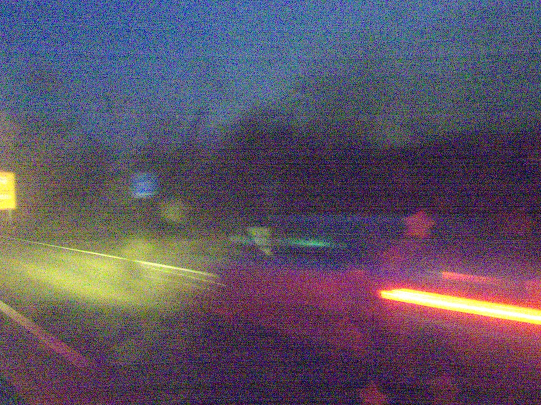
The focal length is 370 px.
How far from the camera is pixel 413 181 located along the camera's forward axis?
36.5 feet

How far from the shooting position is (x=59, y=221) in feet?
96.8

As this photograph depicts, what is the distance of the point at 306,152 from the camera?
16.8m

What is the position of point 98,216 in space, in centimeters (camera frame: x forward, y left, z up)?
(2682, 1211, -93)

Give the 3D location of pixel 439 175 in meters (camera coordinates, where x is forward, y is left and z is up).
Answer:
(11.04, -5.22, 0.82)

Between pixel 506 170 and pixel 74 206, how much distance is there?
3109cm

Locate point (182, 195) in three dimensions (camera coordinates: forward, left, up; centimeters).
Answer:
(2209, 516, 41)

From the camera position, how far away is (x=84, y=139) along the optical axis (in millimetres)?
41581

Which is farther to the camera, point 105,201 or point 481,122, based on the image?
point 105,201

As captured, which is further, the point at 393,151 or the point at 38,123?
the point at 38,123

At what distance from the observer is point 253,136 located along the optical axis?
1733cm

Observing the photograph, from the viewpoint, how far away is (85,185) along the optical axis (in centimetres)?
3121

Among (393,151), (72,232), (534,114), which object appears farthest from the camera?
(72,232)

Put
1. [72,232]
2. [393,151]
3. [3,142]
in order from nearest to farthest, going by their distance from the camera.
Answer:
[393,151] → [72,232] → [3,142]

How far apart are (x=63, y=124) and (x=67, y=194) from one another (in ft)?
73.6

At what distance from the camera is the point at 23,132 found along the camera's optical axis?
4955 centimetres

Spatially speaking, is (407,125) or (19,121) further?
(19,121)

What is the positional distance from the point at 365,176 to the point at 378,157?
0.81 m

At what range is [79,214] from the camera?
2957cm

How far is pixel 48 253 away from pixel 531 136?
15807 mm

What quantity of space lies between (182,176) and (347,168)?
13.1 m

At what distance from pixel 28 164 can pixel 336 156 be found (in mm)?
49777

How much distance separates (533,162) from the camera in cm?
990
